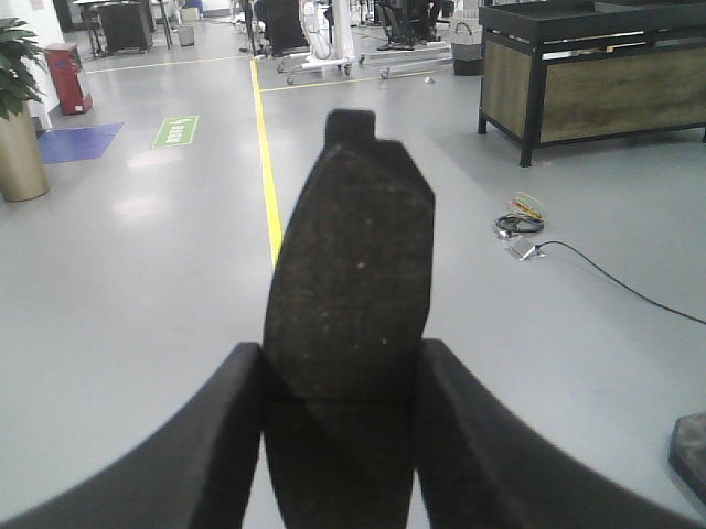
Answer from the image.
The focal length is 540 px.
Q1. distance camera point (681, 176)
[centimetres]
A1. 262.5 cm

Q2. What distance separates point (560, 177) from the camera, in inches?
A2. 106.7 in

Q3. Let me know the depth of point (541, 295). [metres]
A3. 1.848 m

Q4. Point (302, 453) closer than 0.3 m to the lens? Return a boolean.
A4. true

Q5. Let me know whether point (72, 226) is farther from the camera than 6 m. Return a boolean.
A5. false

